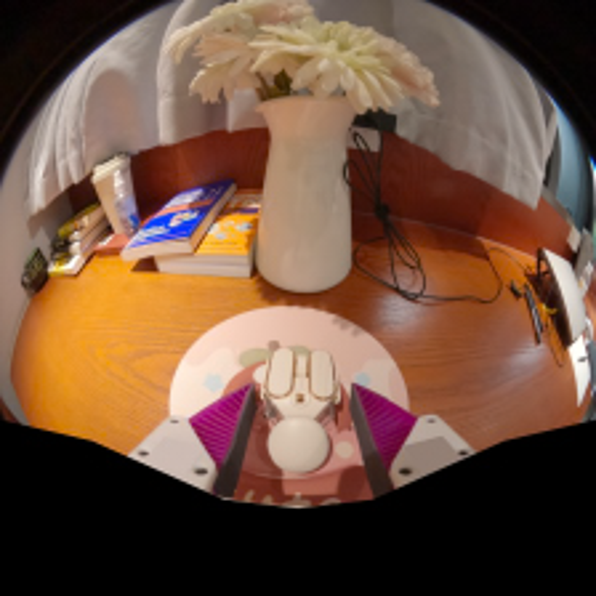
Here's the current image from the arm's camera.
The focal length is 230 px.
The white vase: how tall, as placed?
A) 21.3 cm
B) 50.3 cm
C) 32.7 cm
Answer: A) 21.3 cm
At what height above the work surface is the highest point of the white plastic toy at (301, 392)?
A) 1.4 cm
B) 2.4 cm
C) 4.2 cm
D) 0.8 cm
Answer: C) 4.2 cm
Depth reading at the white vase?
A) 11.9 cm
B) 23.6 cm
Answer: B) 23.6 cm
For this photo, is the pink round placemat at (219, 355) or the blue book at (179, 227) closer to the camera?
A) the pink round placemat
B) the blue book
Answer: A) the pink round placemat
